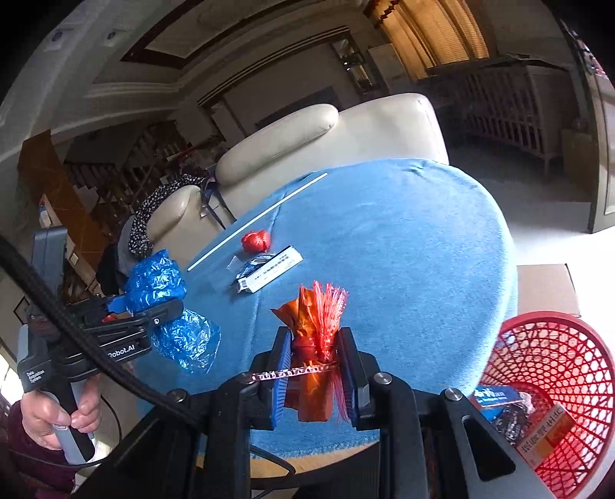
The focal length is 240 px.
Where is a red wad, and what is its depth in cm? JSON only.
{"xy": [256, 241], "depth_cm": 48.8}
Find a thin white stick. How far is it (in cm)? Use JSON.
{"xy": [257, 218], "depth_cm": 73.6}
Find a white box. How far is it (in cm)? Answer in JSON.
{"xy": [269, 269], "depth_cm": 40.0}
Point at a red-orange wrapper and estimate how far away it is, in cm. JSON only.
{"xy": [313, 330], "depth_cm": 11.0}
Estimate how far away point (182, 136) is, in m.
3.956
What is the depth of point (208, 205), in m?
0.906
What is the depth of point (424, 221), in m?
0.324
